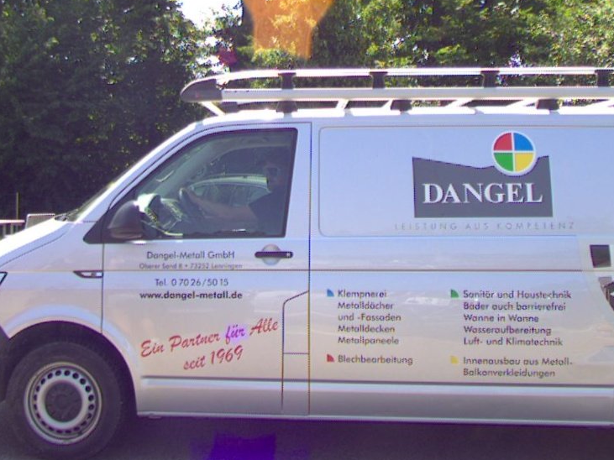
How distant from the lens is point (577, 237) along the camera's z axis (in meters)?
4.51

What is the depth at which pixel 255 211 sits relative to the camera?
15.8 ft

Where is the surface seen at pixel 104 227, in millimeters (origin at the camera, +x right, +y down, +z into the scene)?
(-1110, -9, 4481)

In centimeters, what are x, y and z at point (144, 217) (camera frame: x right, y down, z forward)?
(-82, -6, 415)

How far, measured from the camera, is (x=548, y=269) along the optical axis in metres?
4.49

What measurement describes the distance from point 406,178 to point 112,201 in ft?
5.26

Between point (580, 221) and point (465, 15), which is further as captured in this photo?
point (465, 15)

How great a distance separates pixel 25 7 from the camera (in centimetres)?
2607

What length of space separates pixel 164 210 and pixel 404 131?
4.53 ft

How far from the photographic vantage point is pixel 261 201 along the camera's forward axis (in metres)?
4.76

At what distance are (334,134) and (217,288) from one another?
1021mm

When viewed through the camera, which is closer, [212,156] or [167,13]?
[212,156]

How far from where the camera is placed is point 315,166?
4582mm

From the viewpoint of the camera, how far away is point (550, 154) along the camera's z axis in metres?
4.57

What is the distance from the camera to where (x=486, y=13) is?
86.4 feet

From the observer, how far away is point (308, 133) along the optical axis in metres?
4.51

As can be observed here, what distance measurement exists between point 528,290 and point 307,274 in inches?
44.9

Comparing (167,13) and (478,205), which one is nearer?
(478,205)

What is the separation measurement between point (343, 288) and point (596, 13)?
53.7 ft

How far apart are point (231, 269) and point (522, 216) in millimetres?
1559

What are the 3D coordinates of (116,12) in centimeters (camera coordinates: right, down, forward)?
(-614, -672, 2600)

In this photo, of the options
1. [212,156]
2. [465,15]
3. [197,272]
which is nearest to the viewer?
[197,272]

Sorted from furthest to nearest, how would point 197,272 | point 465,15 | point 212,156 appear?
point 465,15 > point 212,156 > point 197,272
